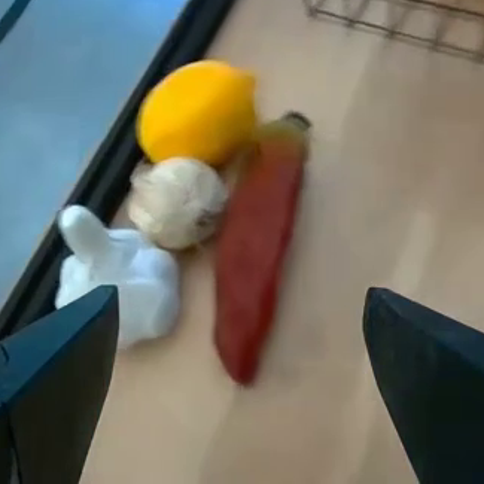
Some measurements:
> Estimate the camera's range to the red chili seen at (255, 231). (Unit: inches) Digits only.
8.6
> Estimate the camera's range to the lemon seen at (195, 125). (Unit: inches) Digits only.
9.4
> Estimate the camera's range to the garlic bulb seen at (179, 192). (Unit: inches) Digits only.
8.8
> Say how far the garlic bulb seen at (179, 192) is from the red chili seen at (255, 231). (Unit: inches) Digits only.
1.5
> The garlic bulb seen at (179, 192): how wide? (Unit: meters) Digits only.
0.044
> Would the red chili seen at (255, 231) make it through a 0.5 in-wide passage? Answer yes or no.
no
